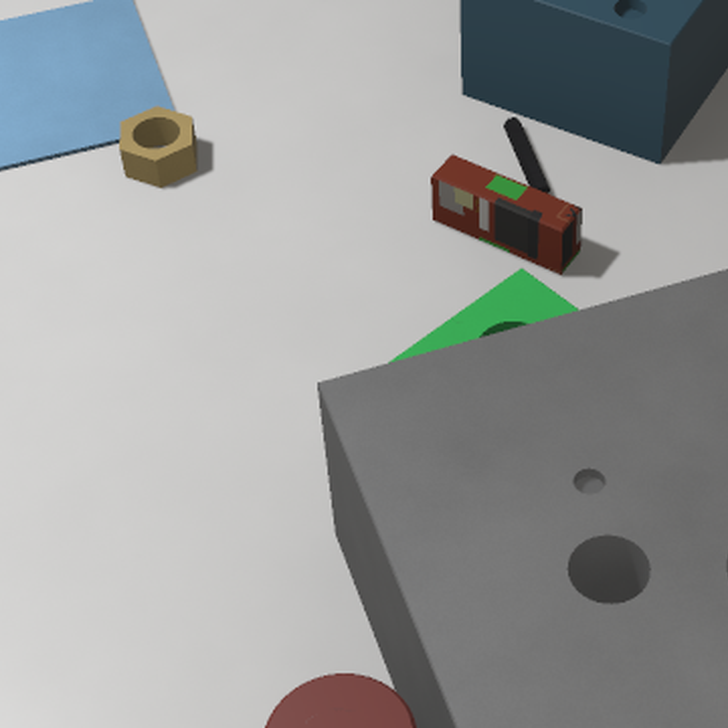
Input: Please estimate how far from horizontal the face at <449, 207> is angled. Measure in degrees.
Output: 90
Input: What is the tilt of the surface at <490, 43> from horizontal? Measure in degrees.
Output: 90
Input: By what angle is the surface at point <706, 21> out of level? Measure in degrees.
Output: 90
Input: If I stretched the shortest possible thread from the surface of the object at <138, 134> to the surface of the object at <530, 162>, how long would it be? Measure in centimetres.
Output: 11.3
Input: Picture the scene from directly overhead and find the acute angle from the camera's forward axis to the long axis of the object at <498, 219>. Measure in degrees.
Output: 52
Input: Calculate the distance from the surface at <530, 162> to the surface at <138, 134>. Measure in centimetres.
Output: 14.2
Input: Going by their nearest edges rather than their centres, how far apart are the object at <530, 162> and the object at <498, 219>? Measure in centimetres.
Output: 1.4
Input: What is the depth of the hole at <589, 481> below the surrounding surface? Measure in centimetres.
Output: 0.3
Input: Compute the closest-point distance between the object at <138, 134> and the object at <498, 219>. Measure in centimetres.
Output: 9.0
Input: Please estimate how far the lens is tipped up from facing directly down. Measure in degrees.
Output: 41
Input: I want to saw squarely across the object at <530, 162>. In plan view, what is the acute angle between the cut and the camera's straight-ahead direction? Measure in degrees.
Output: 77
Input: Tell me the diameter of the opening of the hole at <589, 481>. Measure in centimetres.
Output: 0.8
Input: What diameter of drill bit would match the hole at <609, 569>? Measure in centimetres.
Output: 2.1
